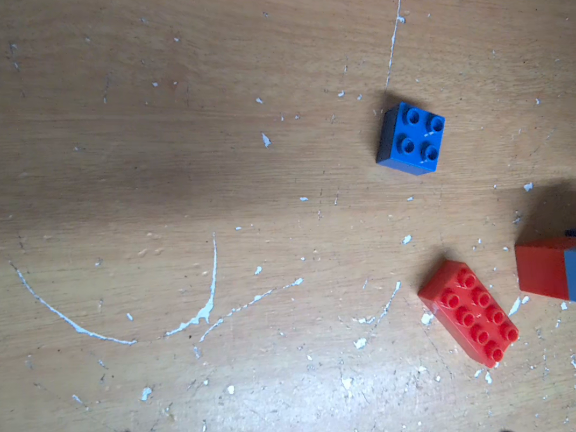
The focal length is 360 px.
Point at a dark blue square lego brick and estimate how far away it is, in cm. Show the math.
Position in the image: (411, 127)
Edges: (382, 133), (441, 144)
Apparent span = sqrt((441 - 382)^2 + (144 - 133)^2) = 60 px
Actual span: about 3.7 cm
Distance from the camera = focal length * actual span / apparent span = 360 * 3.7 / 60 = 22.2 cm
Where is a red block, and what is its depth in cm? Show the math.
Position in the image: (454, 296)
Edges: (435, 273), (504, 353)
Apparent span = sqrt((504 - 435)^2 + (353 - 273)^2) = 106 px
Actual span: about 6.7 cm
Distance from the camera = focal length * actual span / apparent span = 360 * 6.7 / 106 = 22.8 cm
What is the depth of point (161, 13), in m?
0.194
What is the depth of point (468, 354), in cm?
26.1
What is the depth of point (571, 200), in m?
0.279
